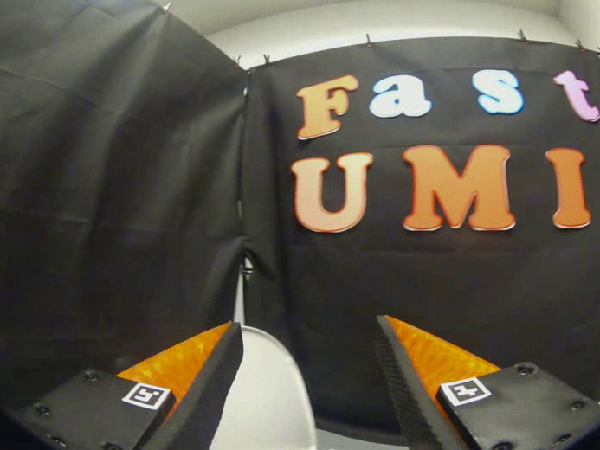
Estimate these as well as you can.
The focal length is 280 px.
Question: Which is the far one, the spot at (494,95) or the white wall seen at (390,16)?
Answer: the white wall seen at (390,16)

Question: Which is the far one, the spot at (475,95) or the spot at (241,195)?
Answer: the spot at (241,195)

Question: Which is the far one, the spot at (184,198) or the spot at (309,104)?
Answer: the spot at (309,104)

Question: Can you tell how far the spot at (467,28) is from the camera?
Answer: approximately 93.7 centimetres

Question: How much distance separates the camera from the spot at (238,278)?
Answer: approximately 117.6 centimetres

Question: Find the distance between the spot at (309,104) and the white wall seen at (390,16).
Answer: approximately 82.7 centimetres

